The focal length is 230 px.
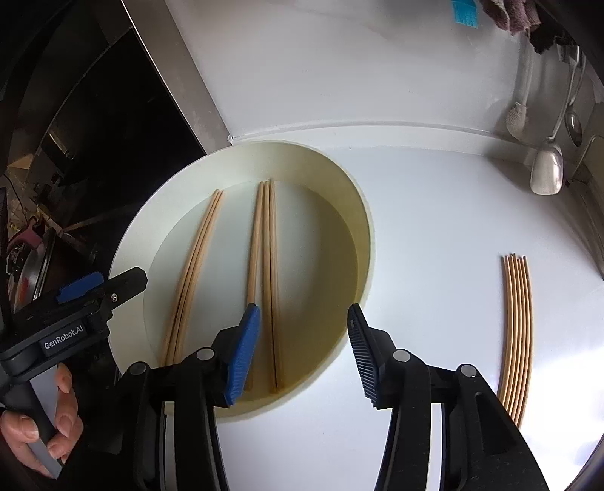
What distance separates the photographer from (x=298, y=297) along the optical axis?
20.5 cm

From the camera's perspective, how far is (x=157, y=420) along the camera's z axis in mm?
54

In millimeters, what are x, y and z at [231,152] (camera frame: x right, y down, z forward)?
(-87, -128, 257)

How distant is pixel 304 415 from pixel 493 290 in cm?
22.8

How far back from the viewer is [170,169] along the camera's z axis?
30.5 centimetres

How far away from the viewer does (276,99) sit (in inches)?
10.99

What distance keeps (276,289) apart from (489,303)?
0.221 meters

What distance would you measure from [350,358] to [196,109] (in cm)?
35.2

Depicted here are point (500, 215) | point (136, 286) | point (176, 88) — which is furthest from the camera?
point (500, 215)

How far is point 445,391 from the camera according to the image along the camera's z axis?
0.060 metres

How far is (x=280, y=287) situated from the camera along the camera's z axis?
0.212 m

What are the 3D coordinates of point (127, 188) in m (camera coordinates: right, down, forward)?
(-0.343, -0.133, 0.345)

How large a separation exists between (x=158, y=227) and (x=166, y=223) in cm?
1.4

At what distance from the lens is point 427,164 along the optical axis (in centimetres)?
28.3

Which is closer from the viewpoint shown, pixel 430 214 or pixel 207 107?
pixel 430 214

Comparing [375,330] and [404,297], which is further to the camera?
[404,297]

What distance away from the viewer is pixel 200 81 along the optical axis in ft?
0.780
